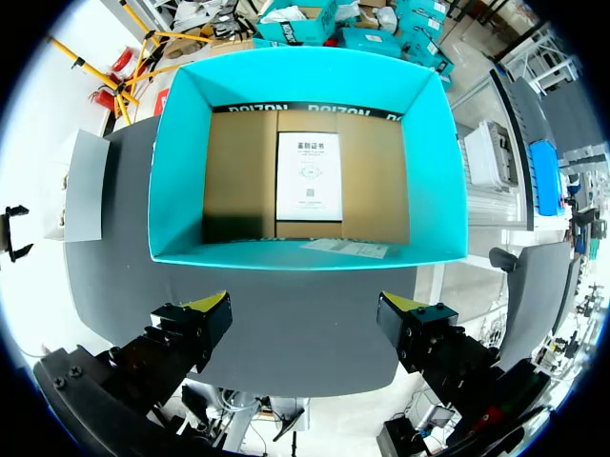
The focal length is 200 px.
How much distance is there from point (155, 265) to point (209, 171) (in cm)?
23.9

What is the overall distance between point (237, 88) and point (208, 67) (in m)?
0.071

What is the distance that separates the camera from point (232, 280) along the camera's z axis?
1.146 feet

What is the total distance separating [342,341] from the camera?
0.354m

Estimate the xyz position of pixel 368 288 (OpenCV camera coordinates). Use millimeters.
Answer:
(116, 117, 352)

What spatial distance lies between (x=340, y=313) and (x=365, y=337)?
84mm

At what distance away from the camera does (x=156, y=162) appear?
19.6 cm

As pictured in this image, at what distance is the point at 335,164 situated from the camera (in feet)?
1.138

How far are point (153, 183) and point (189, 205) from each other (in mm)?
95

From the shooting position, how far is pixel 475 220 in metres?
0.917

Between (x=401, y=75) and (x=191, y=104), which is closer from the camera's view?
(x=401, y=75)

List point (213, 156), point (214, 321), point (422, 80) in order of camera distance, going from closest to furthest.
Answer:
1. point (214, 321)
2. point (422, 80)
3. point (213, 156)

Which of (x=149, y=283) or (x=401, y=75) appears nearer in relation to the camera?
(x=401, y=75)

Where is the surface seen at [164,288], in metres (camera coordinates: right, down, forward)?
(-0.312, 0.138, 0.347)

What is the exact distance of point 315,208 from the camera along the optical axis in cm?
34.9

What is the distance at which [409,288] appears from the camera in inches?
13.91

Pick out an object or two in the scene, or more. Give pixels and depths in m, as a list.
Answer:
- teal shoebox [175, 162]: 0.238 m
- white printed sheet [309, 175]: 0.347 m

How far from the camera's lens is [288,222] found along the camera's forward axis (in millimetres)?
348
